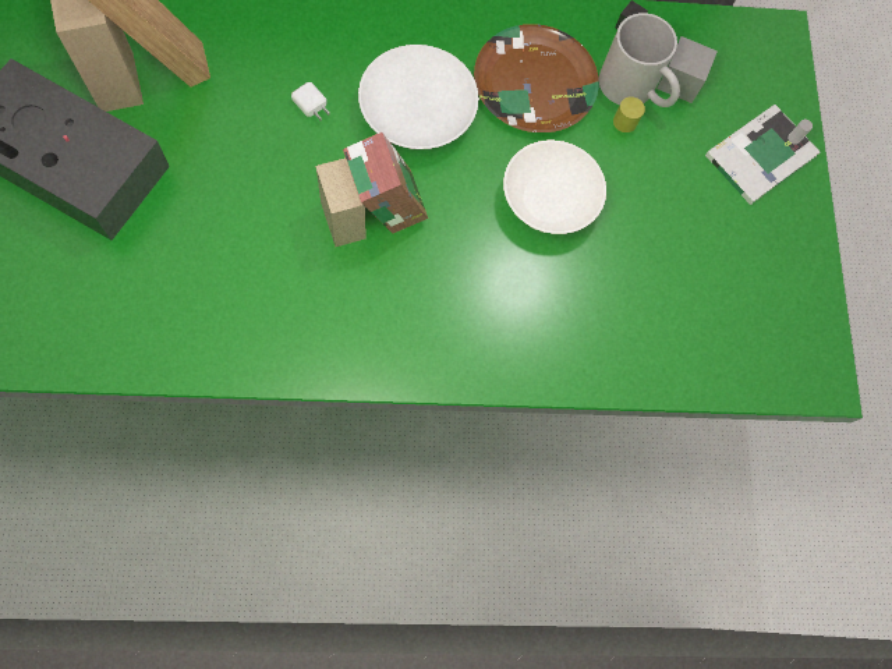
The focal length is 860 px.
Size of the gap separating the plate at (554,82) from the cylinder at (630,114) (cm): 3
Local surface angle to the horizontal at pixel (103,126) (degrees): 0
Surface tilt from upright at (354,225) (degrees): 0
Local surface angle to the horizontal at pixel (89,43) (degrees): 90
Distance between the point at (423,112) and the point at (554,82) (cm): 18
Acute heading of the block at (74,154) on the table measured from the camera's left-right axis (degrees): 30
